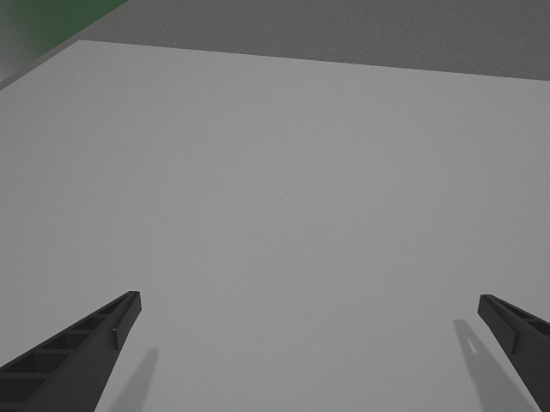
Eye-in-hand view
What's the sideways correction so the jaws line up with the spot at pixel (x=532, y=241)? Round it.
I'd say 8 centimetres right.

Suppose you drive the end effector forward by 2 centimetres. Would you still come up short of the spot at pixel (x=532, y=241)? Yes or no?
Yes.

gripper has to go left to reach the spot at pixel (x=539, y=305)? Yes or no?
No.

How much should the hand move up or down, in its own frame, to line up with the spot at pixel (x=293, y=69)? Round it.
About 7 centimetres up.

